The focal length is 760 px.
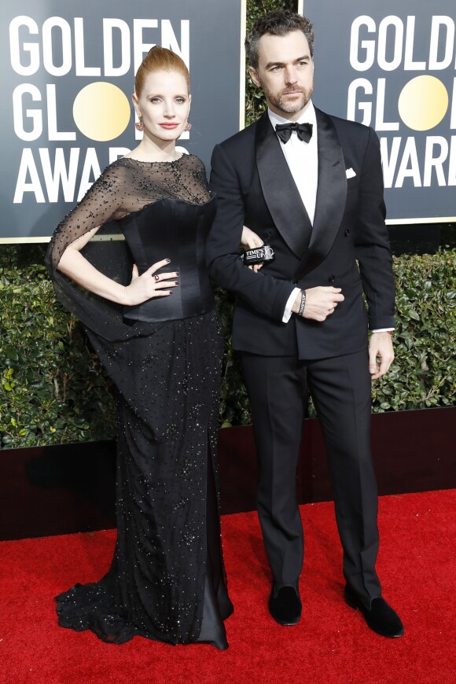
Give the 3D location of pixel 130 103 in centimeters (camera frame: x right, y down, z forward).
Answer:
(-44, -106, 337)

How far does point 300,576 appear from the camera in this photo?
10.2ft

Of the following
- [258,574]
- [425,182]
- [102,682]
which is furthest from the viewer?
[425,182]

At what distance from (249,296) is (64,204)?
127 centimetres

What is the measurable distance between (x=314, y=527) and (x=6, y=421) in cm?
151

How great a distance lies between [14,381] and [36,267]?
1.86 ft

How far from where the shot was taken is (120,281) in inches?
102

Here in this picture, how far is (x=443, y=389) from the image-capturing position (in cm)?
394

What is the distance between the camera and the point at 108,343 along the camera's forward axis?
2566mm

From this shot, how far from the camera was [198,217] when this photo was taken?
2.47 meters

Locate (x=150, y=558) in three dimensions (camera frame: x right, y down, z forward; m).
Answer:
(-0.28, 0.77, 2.69)

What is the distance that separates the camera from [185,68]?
2414 mm

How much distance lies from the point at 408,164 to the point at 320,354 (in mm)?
1544

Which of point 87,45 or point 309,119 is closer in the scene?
point 309,119

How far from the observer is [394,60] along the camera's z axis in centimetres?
358

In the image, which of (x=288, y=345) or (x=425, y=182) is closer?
(x=288, y=345)

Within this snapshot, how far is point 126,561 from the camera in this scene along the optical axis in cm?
277

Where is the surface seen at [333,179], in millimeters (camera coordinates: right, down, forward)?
(351, -540, 2510)

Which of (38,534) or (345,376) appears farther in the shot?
(38,534)

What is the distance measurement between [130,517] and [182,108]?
1429 millimetres

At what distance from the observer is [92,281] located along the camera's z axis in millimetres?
2461

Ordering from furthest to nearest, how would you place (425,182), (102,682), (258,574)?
1. (425,182)
2. (258,574)
3. (102,682)

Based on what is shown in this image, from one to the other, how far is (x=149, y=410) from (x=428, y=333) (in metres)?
1.79
